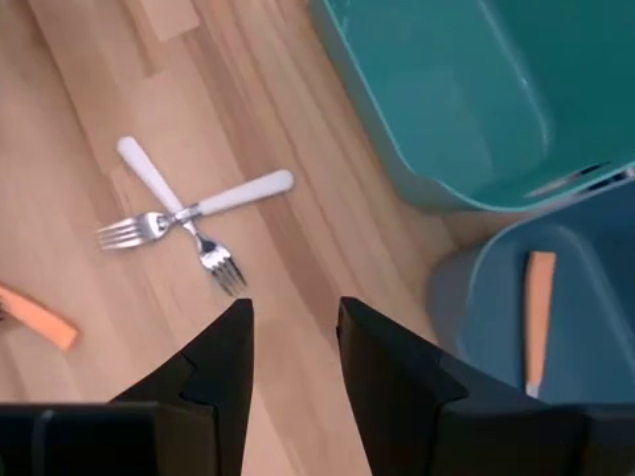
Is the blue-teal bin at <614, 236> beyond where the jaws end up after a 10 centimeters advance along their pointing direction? yes
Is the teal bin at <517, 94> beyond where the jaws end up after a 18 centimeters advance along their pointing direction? yes
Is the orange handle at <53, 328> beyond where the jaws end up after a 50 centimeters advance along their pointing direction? no
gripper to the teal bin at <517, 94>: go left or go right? right
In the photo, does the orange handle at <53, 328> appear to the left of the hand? yes
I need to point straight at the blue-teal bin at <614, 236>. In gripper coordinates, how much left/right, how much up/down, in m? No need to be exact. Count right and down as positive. +0.27, +0.06
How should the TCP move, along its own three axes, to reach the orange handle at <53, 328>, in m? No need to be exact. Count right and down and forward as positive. -0.18, +0.14, +0.21
